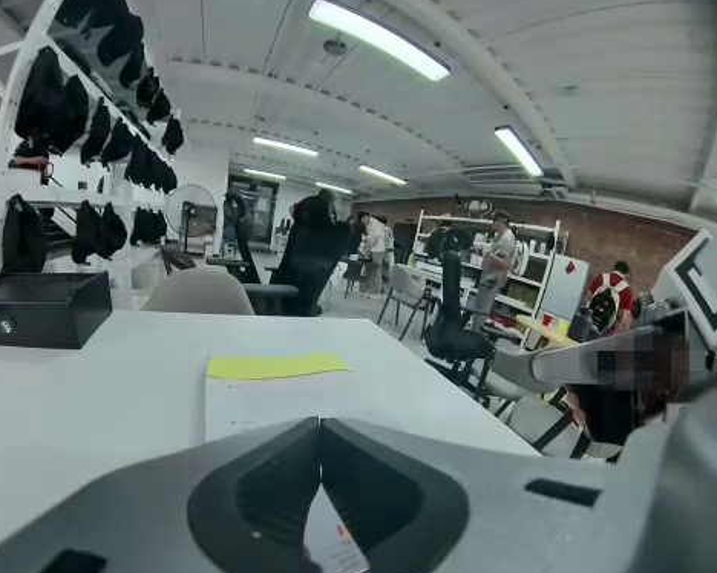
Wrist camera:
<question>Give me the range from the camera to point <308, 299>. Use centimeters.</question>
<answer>Looks like 101.0 centimeters.</answer>
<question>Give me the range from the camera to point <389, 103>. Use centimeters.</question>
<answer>Looks like 271.7 centimeters.</answer>
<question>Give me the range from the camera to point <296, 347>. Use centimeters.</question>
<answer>Looks like 34.3 centimeters.</answer>
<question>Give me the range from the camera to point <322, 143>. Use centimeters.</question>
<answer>Looks like 422.6 centimeters.</answer>
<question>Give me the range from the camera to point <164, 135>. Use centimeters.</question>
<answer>Looks like 126.0 centimeters.</answer>
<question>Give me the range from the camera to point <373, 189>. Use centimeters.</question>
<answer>Looks like 573.5 centimeters.</answer>
